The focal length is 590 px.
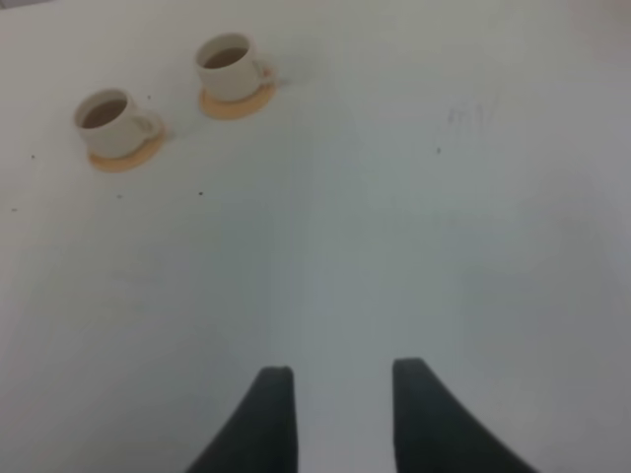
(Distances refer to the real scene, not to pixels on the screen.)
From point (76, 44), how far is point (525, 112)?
50.9 cm

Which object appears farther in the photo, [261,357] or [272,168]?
[272,168]

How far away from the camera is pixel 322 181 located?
48.9 cm

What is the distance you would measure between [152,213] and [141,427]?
0.184m

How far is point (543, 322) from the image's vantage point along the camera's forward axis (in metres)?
0.377

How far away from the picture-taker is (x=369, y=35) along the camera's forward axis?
596 mm

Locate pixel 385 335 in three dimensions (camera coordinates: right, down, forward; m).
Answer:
(0.047, 0.063, 0.393)

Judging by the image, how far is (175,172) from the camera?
52.6 centimetres

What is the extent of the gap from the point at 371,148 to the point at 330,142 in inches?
1.48

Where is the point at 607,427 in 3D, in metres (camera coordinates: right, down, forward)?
(0.164, 0.104, 0.335)

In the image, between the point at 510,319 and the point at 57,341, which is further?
the point at 57,341

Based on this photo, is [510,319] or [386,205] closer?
[510,319]

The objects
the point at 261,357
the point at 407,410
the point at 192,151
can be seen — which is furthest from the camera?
the point at 192,151

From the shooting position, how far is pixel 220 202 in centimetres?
49.6

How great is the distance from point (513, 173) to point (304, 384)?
22.2cm

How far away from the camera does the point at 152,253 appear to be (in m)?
0.474

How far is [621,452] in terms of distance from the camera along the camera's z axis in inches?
12.83

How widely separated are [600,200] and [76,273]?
1.312 feet

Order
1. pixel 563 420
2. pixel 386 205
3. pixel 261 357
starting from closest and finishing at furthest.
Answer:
pixel 563 420 → pixel 261 357 → pixel 386 205

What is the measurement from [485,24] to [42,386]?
1.613 feet

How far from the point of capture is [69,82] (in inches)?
25.62

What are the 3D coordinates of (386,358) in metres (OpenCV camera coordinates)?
(0.035, 0.057, 0.285)

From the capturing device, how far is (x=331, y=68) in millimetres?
576
